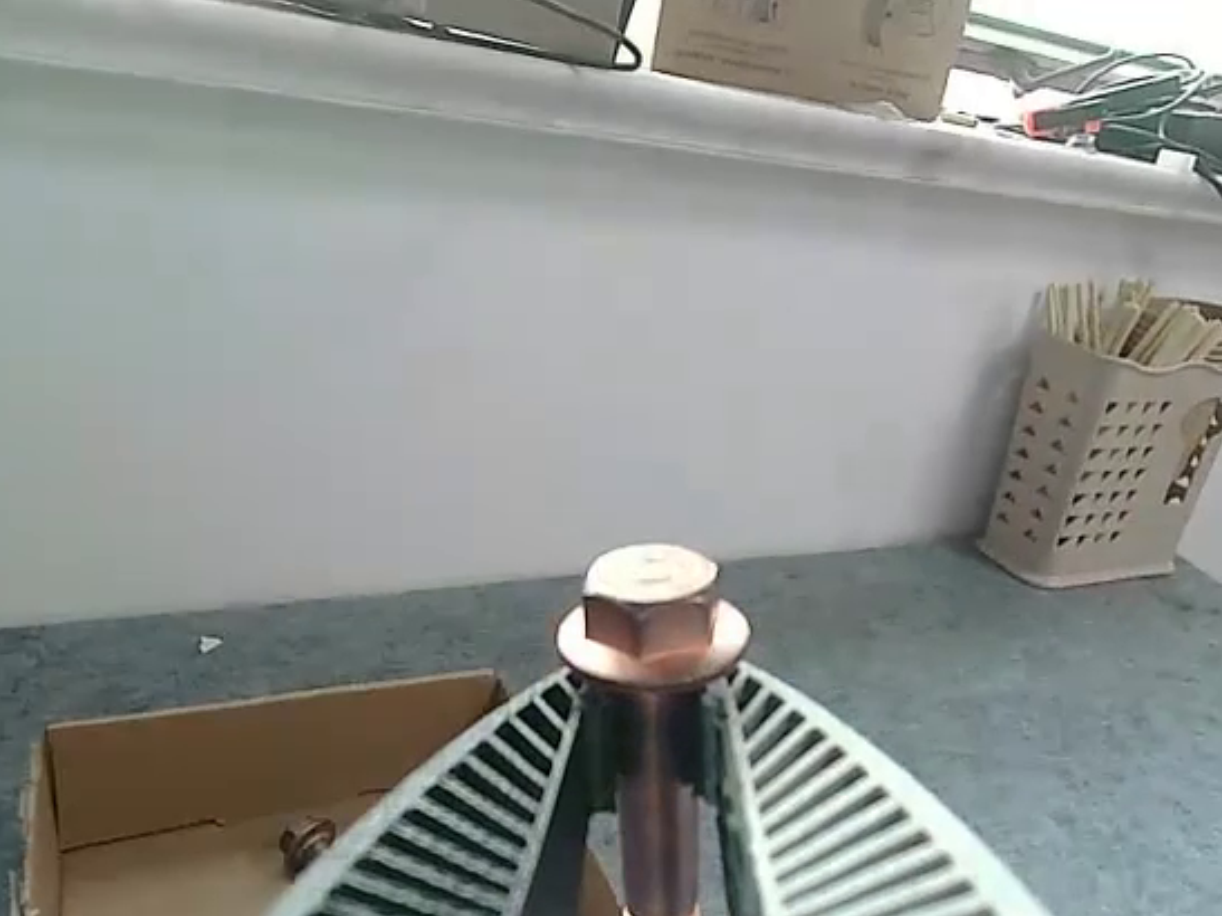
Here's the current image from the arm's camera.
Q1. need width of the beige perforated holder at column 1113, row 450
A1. Approx. 13.5 cm.

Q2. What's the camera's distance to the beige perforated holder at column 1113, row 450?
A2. Approx. 62.0 cm.

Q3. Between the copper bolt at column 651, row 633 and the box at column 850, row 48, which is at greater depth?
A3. The box.

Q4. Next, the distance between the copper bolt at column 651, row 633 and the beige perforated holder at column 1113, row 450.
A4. Approx. 58.2 cm.

